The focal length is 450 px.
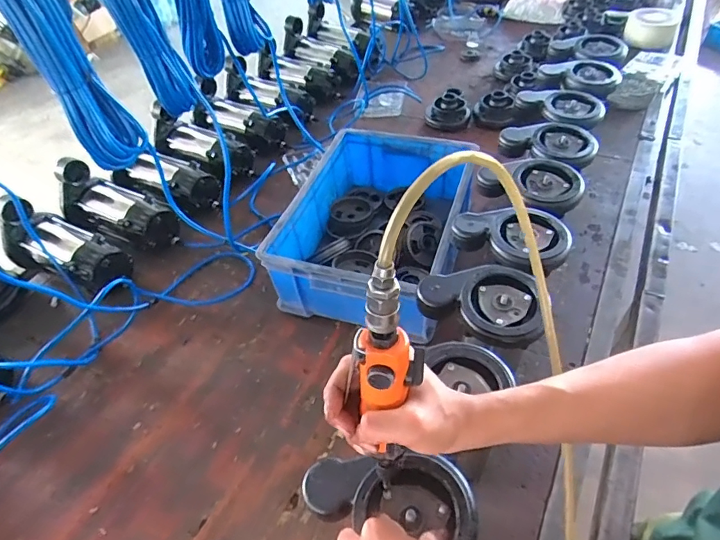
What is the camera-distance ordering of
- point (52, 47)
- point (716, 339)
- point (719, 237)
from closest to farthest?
point (716, 339)
point (52, 47)
point (719, 237)

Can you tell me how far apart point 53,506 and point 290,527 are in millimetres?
336

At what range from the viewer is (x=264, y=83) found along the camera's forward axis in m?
1.284

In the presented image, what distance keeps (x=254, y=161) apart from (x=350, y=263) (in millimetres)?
453

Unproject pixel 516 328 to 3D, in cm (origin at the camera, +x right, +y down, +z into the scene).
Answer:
(19.2, 7.1, 54.2)

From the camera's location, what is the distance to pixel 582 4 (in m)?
1.591

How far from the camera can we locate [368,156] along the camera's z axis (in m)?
0.981

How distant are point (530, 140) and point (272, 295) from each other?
56.2 centimetres

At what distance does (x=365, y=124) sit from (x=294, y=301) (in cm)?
70.1

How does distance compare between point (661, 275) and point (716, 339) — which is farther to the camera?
point (661, 275)

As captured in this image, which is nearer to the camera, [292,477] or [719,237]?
[292,477]

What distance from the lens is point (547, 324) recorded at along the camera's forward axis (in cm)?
41.2

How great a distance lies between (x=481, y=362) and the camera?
51.7 centimetres

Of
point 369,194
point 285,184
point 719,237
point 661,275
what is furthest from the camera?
point 719,237

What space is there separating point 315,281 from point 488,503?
393 millimetres

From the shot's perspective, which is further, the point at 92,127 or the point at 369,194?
the point at 369,194

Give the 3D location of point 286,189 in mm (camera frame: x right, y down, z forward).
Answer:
(-175, -193, 1094)

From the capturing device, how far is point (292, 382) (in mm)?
734

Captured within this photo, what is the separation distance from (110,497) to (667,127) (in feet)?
4.627

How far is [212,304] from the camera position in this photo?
33.40 inches

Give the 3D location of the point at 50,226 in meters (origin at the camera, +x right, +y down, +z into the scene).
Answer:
(-0.622, -0.088, 0.943)

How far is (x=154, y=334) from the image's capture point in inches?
32.65

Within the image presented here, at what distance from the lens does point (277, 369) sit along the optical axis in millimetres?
746
